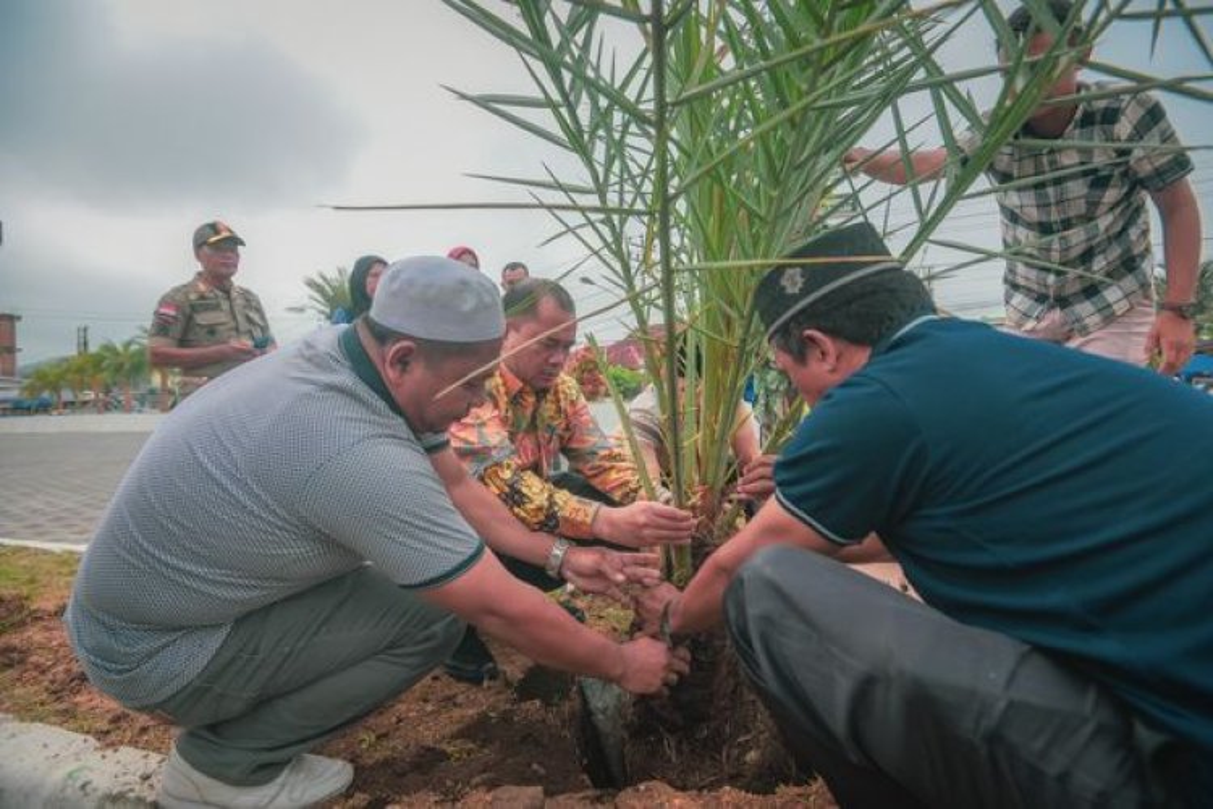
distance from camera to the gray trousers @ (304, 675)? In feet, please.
5.2
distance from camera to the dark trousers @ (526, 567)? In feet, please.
7.3
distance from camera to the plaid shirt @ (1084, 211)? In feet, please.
6.6
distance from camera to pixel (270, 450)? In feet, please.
4.6
